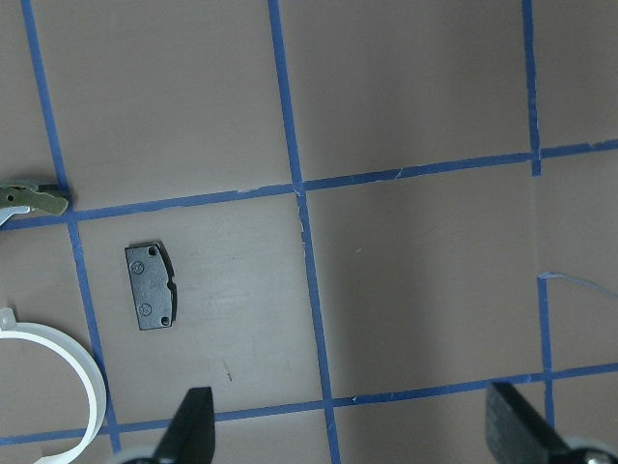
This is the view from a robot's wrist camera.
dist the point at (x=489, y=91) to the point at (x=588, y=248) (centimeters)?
The point at (x=489, y=91) and the point at (x=588, y=248) sit about 19.5 cm from each other.
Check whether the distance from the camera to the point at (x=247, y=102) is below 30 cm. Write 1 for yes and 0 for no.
0
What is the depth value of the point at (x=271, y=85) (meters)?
The estimated depth of the point at (x=271, y=85) from the camera is 0.446 m.
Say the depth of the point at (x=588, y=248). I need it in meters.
Seen from the camera, the point at (x=588, y=248) lies at a depth of 0.466 m.
